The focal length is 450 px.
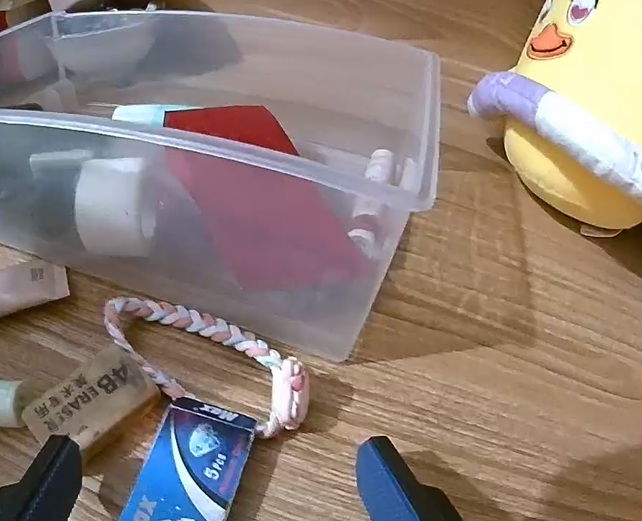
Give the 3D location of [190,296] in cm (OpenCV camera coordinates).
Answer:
(-4.6, 1.3, 15.4)

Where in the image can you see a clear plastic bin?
[332,303]

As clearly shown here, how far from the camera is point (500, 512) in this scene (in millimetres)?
121

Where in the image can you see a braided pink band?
(210, 332)

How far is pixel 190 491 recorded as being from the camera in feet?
0.337

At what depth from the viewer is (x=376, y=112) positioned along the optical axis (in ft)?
0.812

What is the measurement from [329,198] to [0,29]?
35.8 cm

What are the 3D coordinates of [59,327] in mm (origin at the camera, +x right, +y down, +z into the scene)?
(-96, 23, 144)

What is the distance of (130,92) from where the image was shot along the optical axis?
10.74 inches

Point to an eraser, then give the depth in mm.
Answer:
(88, 404), 113 mm

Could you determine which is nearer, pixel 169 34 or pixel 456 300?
pixel 456 300

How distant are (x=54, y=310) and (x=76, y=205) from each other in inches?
1.78

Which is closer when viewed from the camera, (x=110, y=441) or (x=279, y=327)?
(x=110, y=441)

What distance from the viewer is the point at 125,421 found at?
116mm

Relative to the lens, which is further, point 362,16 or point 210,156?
point 362,16

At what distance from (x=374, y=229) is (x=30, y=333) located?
5.05 inches

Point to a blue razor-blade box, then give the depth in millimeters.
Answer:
(185, 498), 101 millimeters

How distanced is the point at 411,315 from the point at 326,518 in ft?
0.291

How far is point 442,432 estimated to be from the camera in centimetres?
14.0

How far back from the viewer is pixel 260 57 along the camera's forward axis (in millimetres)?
240

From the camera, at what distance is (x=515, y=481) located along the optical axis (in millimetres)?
130

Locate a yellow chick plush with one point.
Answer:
[607, 119]
